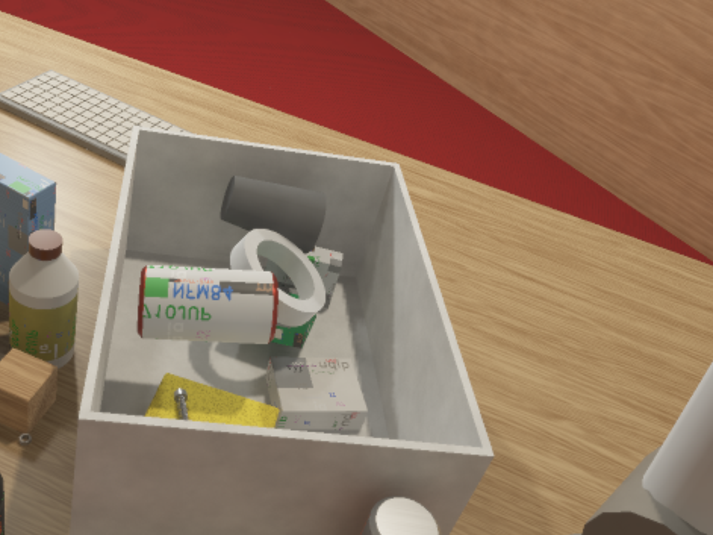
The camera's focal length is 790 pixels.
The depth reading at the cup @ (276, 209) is 82.5 cm.
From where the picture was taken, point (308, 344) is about 88.2 cm away.
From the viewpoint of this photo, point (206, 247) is 93.7 cm away.
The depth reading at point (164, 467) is 56.7 cm.
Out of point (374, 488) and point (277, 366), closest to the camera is point (374, 488).
